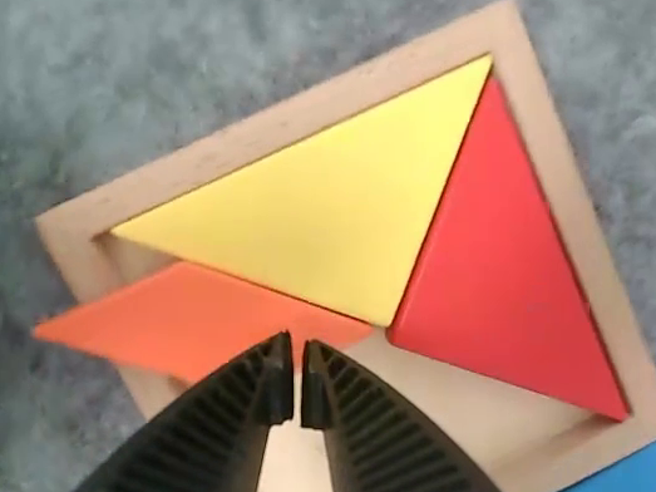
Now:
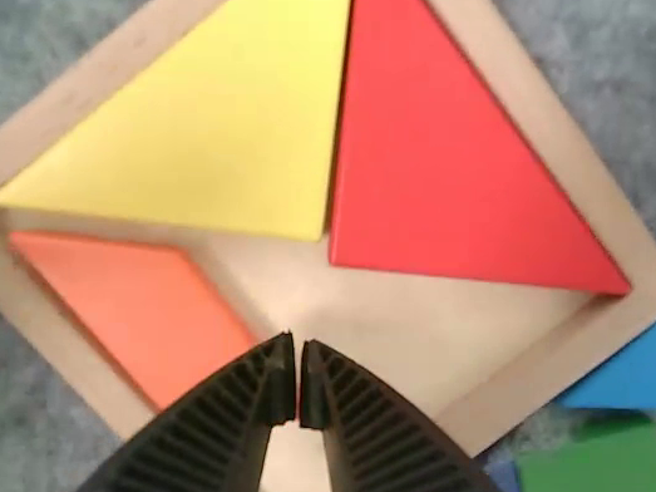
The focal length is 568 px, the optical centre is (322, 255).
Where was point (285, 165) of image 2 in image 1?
[377, 251]
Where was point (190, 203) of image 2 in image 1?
[288, 267]
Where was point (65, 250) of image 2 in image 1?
[168, 284]
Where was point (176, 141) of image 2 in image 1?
[290, 212]
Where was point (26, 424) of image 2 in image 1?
[78, 431]
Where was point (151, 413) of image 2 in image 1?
hidden
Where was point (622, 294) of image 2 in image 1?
[622, 418]
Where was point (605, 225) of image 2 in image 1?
[623, 357]
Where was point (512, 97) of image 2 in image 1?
[572, 237]
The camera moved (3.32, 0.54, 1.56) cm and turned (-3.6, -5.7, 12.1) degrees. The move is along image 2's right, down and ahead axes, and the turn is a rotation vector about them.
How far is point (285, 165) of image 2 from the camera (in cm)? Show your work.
Match in image 1: (377, 251)
Lens distortion: small
With the camera's turn undone = (377, 251) rotated by (3.6, 5.7, -12.1) degrees = (429, 197)
Parallax in x = 429 − 285 = 144 px
Pixels from centre = 429 − 322 = 107 px
Depth = (focal length × move right − pixels from centre × move ahead) ÷ parallax = (568 × 3.32 − 107 × 1.56) ÷ 144 = (1885.76 − 166.92) ÷ 144 = 1718.84 ÷ 144 = 11.9 cm
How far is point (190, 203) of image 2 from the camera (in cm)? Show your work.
Match in image 1: (288, 267)
Lens distortion: small
With the camera's turn undone = (288, 267) rotated by (3.6, 5.7, -12.1) degrees = (344, 232)
Parallax in x = 344 − 190 = 154 px
Pixels from centre = 344 − 322 = 22 px
Depth = (focal length × move right − pixels from centre × move ahead) ÷ parallax = (568 × 3.32 − 22 × 1.56) ÷ 154 = (1885.76 − 34.32) ÷ 154 = 1851.44 ÷ 154 = 12.0 cm
